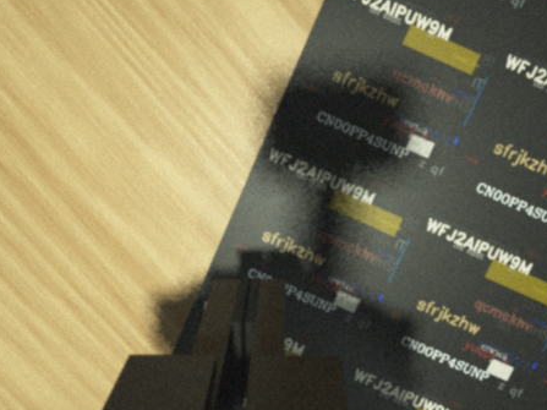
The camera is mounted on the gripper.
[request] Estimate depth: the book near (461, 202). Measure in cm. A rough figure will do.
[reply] About 19 centimeters.
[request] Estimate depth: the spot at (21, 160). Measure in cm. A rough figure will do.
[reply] About 24 centimeters.
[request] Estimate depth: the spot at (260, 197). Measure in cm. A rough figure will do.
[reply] About 20 centimeters.
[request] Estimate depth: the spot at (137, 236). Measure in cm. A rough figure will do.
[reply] About 24 centimeters.
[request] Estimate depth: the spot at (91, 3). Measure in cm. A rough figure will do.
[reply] About 23 centimeters.
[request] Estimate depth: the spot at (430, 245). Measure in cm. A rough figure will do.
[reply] About 19 centimeters.
